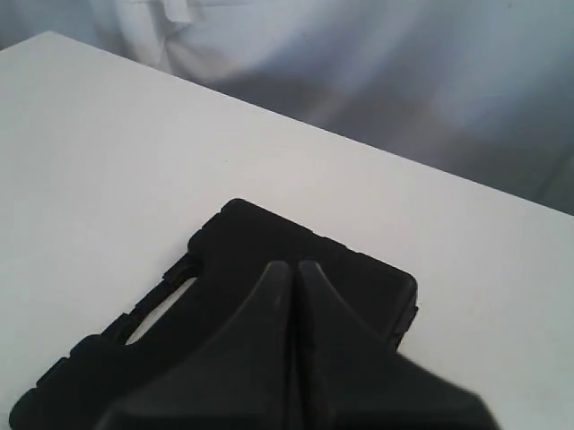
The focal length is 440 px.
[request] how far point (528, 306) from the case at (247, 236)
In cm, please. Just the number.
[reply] 28.3
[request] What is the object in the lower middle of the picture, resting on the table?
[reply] It looks like a dark case with rounded corners and a handle along its left side.
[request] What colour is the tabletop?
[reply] White or pale grey
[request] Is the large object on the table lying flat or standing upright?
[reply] It is lying flat on the table.
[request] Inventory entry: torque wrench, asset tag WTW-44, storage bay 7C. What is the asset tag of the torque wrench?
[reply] WTW-44
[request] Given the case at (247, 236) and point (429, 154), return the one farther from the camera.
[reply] point (429, 154)
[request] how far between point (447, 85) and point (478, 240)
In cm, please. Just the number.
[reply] 29.5
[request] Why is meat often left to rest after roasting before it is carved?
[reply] Resting helps the meat hold on to its juices when it is cut.
